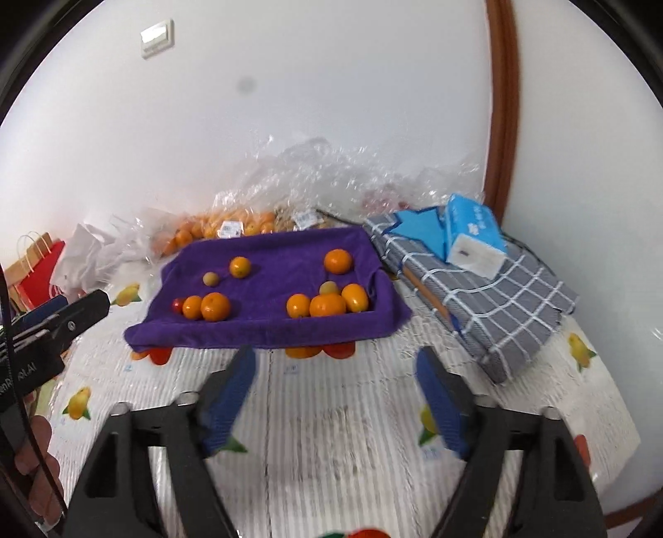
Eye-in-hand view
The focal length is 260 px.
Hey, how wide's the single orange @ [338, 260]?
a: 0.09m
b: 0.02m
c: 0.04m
c
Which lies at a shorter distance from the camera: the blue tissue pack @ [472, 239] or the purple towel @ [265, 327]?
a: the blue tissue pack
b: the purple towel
b
